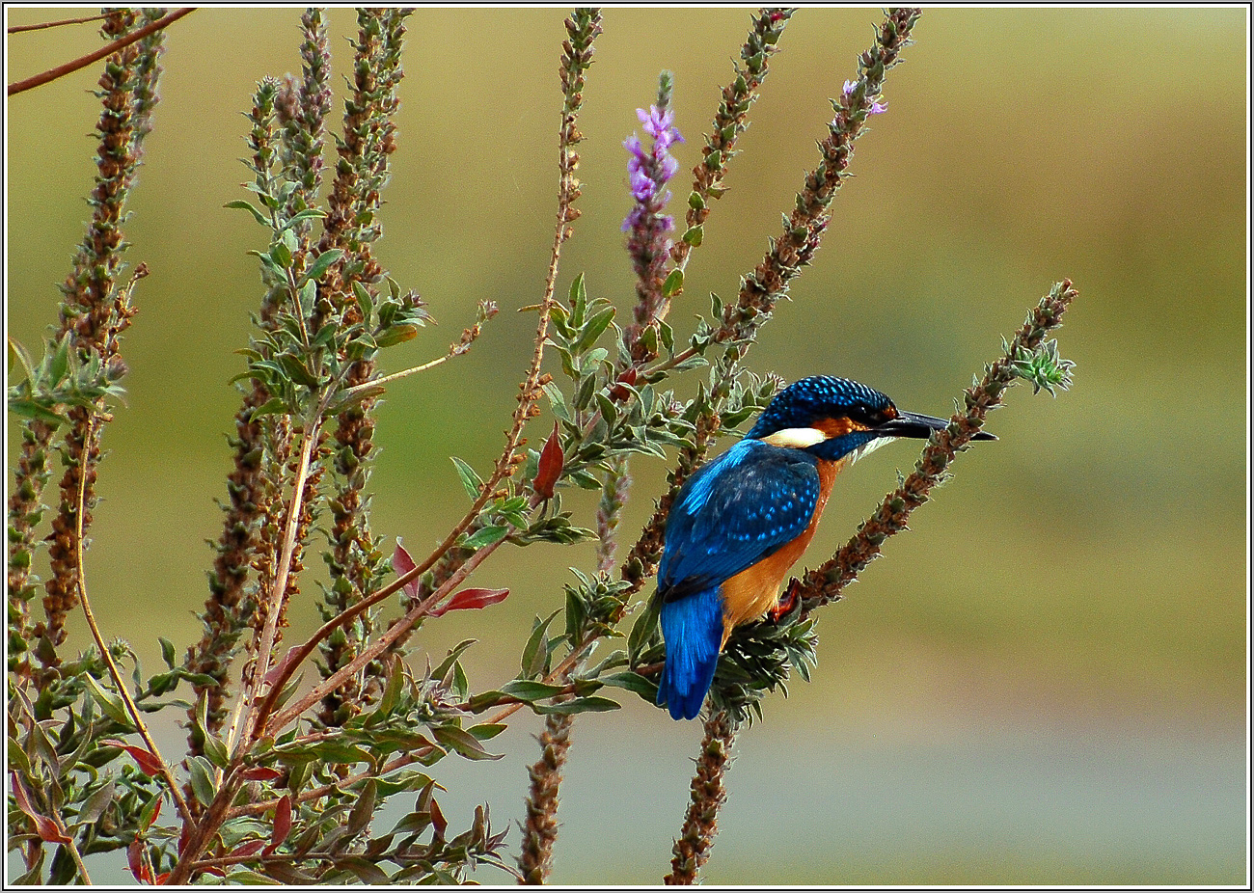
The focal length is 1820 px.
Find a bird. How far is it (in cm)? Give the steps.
Location: (760, 518)
Edges: (657, 704), (858, 383)
Size in pixels = sqrt((858 - 657)^2 + (704 - 383)^2) = 379 px
Actual size: about 13.0 cm
Distance from the camera = focal length * actual size / size in pixels = 1820 * 13.0 / 379 = 62.4 cm
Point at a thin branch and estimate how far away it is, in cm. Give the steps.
Location: (108, 658)
Edges: (89, 424), (183, 819)
Size in pixels = sqrt((183 - 89)^2 + (819 - 424)^2) = 406 px
Actual size: about 10.5 cm
Distance from the camera = focal length * actual size / size in pixels = 1820 * 10.5 / 406 = 47.1 cm
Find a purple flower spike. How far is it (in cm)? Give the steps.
Location: (651, 207)
Edges: (640, 360), (664, 71)
Size in pixels = sqrt((664 - 640)^2 + (360 - 71)^2) = 290 px
Actual size: about 8.3 cm
Distance from the camera = focal length * actual size / size in pixels = 1820 * 8.3 / 290 = 52.1 cm
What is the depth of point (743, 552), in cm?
61.0
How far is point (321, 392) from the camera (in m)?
0.493
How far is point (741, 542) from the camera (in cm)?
61.4
